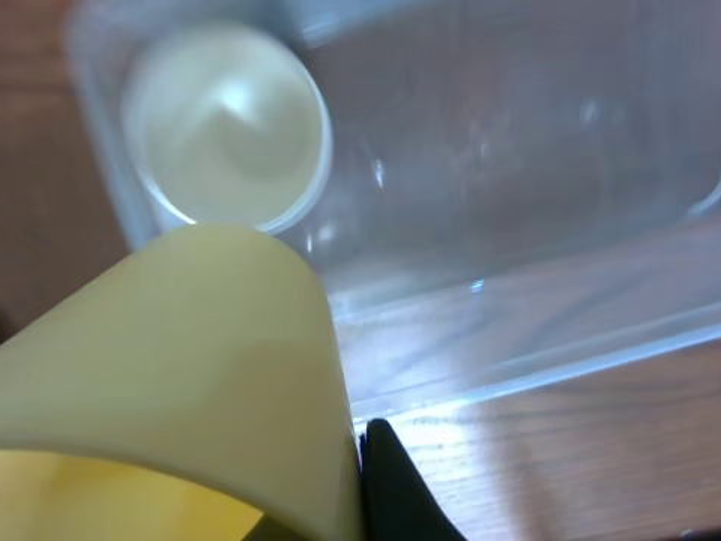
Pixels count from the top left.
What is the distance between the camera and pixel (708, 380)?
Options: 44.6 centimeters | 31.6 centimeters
31.6 centimeters
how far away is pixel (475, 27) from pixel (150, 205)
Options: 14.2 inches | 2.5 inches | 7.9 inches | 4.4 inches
7.9 inches
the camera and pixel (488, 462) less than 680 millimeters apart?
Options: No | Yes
Yes
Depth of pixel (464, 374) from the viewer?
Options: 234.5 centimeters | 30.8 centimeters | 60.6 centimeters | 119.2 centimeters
30.8 centimeters
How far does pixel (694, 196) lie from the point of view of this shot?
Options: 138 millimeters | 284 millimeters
284 millimeters
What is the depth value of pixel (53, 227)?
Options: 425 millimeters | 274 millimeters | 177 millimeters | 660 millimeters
274 millimeters
